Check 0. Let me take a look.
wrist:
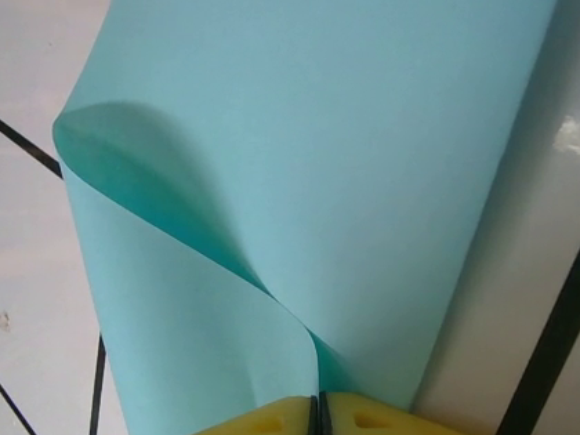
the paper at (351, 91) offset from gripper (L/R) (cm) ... right by 0.4
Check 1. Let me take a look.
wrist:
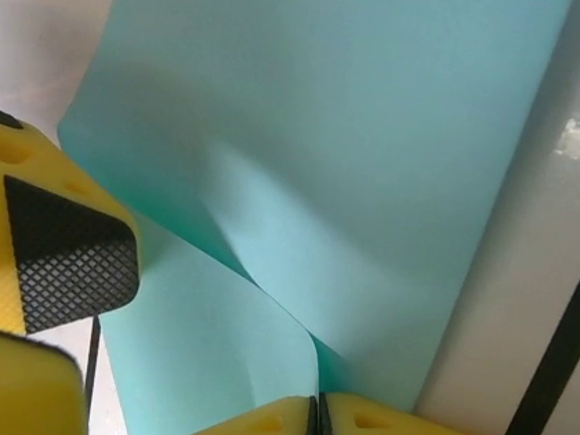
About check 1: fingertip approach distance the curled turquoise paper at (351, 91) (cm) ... 1.5
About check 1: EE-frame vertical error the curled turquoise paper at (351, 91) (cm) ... up by 5.3
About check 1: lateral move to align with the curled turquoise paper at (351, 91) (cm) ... right by 0.4
